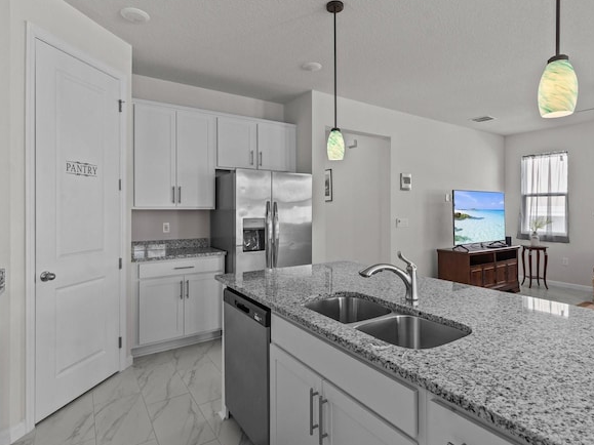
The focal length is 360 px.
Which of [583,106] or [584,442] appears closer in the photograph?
[584,442]

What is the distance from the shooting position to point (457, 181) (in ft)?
19.5

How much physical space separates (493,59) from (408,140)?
1.92 metres

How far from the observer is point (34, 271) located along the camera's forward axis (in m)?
2.29

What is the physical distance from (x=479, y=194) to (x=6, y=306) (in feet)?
19.5

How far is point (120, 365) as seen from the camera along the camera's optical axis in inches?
119

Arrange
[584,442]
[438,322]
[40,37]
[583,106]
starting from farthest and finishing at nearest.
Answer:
[583,106]
[40,37]
[438,322]
[584,442]

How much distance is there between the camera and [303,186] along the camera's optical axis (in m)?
4.01

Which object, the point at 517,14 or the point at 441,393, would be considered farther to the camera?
the point at 517,14

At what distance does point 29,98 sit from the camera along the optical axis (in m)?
2.23

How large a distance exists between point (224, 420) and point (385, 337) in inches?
52.6

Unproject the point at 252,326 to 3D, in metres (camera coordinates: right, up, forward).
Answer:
(-0.23, -0.54, 1.90)

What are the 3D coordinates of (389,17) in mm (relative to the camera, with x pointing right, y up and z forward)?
(682, 1508, 2627)

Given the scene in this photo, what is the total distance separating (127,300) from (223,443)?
157 centimetres

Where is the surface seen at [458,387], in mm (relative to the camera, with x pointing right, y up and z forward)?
(395, -403, 892)

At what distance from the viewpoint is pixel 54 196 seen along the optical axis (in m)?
2.41

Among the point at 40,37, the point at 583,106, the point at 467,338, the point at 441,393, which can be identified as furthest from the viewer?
the point at 583,106

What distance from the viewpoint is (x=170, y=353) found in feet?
11.2

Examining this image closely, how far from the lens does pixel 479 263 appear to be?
5390 millimetres

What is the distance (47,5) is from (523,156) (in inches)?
278

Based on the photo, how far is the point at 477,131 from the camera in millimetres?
6255

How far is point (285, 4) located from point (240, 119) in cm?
165
